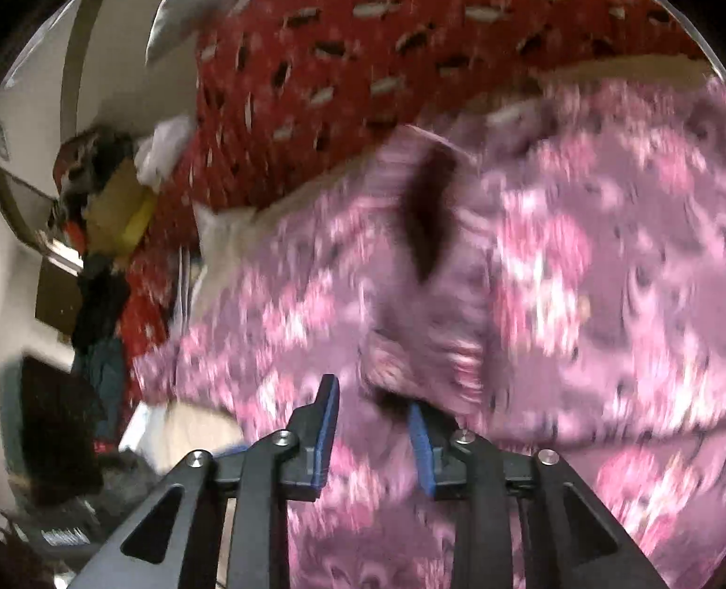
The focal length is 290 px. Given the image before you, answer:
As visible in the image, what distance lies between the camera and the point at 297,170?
40.6 centimetres

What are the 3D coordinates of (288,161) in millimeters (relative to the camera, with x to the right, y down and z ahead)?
(-111, -199, 390)

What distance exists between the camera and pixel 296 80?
26.4 centimetres

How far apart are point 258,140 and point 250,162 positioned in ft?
0.166

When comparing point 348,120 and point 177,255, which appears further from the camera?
point 177,255

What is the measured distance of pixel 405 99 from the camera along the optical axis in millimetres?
273

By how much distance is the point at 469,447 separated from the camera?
0.075 meters

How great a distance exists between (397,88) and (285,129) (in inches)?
6.30

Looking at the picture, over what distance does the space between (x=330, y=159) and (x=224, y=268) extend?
0.792 ft

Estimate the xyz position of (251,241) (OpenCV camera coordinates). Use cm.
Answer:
(-16.5, -7.9, 40.5)

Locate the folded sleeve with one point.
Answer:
(427, 315)

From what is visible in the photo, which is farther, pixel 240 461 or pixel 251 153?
pixel 251 153

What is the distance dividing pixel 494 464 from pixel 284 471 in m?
0.061

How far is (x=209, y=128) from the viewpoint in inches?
13.32

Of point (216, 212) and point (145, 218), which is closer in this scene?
point (216, 212)

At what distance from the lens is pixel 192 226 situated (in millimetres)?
568

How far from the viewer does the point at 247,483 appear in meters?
0.060

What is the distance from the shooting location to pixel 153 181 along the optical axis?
18.80 inches
